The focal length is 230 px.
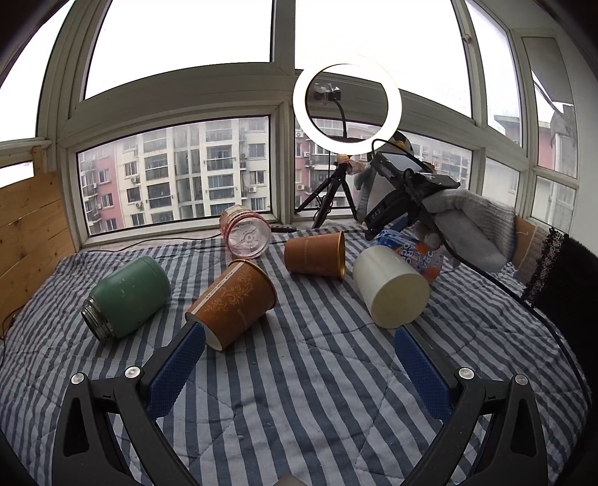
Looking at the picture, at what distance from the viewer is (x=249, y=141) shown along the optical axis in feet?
1.90

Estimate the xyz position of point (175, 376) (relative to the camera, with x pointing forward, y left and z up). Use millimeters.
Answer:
(74, 50, -49)

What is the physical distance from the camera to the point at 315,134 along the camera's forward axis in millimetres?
510

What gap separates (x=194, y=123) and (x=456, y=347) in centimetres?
73.1

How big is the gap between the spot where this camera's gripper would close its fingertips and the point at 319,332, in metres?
0.13

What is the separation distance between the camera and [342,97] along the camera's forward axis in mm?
504

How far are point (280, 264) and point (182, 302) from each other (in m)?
0.18

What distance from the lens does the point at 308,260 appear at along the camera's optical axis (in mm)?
332

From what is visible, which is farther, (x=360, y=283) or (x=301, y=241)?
(x=301, y=241)

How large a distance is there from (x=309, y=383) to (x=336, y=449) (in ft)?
0.23

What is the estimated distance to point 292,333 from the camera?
0.25 m

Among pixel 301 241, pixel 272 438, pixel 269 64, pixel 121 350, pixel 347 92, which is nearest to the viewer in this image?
pixel 272 438

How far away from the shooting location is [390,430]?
131 millimetres

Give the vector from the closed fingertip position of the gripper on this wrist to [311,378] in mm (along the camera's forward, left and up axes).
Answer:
(57, -10, -78)

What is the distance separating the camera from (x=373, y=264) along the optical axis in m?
0.27

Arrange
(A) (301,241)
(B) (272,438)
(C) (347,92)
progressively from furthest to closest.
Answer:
1. (C) (347,92)
2. (A) (301,241)
3. (B) (272,438)

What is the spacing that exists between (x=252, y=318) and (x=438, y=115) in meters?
0.87

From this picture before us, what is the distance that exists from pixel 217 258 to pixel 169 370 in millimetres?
358

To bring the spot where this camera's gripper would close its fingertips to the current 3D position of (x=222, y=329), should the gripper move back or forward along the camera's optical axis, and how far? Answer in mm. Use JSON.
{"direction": "forward", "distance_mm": 67}

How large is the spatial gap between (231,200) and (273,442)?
24.50 inches

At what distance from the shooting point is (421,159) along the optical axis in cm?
73.6

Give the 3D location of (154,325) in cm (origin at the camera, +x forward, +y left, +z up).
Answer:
(23.8, 18.3, -8.9)

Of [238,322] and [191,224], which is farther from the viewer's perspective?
[191,224]

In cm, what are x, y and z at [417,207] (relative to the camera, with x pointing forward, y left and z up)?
(27.2, -15.5, 6.3)

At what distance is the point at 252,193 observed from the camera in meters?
0.65

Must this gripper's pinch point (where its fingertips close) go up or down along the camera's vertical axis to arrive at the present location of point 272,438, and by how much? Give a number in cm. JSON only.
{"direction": "down", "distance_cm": 10.3}
